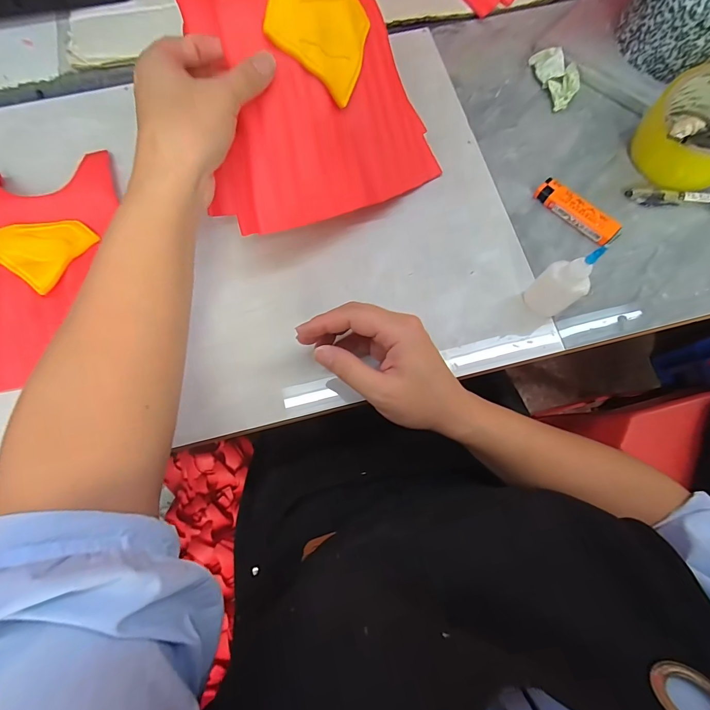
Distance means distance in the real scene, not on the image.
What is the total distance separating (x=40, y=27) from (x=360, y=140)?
44.0cm

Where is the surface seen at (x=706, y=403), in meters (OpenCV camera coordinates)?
(0.542, 0.075, 0.561)

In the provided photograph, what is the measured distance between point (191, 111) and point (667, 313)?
1.300 feet

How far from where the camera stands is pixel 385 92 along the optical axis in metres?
0.312

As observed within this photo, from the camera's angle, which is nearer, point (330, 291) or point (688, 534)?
point (688, 534)

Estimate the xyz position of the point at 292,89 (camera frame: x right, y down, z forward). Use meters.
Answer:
(-0.046, -0.195, 0.268)

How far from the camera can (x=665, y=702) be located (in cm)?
14.1

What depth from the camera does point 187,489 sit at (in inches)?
32.28

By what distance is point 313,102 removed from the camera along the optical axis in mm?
276

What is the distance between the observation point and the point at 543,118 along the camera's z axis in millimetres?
381

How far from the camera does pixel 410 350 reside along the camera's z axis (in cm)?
23.9

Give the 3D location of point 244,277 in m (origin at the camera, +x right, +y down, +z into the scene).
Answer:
(-0.100, -0.070, 0.332)

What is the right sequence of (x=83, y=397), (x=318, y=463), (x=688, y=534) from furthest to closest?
(x=318, y=463)
(x=688, y=534)
(x=83, y=397)

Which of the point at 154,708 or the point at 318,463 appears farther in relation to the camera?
the point at 318,463

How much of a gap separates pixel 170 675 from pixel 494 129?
490 millimetres

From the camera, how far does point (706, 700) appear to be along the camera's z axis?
142 millimetres

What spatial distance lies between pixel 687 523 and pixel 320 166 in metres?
0.358

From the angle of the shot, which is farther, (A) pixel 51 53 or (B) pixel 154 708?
(A) pixel 51 53

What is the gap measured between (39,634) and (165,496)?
2.845 ft

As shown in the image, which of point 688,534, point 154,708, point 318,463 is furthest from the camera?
point 318,463

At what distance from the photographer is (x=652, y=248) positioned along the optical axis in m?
0.337

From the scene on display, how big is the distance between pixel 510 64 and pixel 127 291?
0.462 metres

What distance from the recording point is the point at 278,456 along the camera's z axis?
0.461 meters
